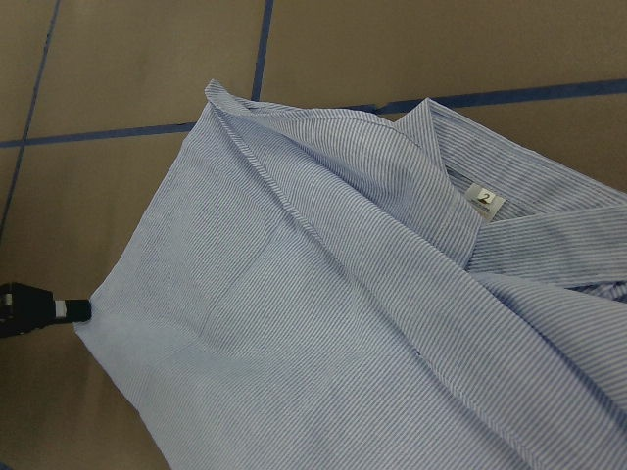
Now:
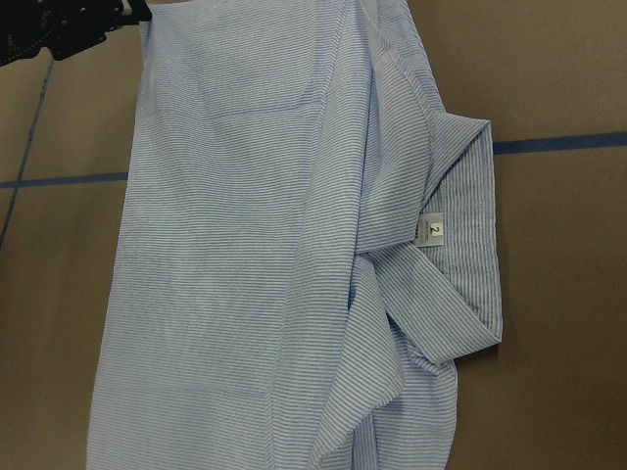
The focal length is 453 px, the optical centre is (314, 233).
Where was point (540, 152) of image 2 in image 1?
[569, 98]
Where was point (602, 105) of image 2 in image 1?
out of view
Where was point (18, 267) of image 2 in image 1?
[27, 226]
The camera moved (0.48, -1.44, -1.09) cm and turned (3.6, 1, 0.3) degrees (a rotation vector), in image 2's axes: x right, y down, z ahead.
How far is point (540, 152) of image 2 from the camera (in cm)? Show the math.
Same point in image 1: (569, 98)
Lens distortion: small
Without the rotation = (569, 98) rotated by (-3.6, -1, -0.3) degrees = (554, 128)
Parallax in y = 128 − 152 = -24 px
Pixels from centre = 128 − 233 = -105 px
Depth = (focal length × move down − pixels from centre × move ahead) / parallax = (453 × (-1.44) − (-105) × (-1.09)) / (-24) = (-652.32 − 114.45) / (-24) = -766.77 / (-24) = 31.9 cm
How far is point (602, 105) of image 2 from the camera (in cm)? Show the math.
Same point in image 1: out of view, so can't triangulate
Depth ≈ 31.2 cm
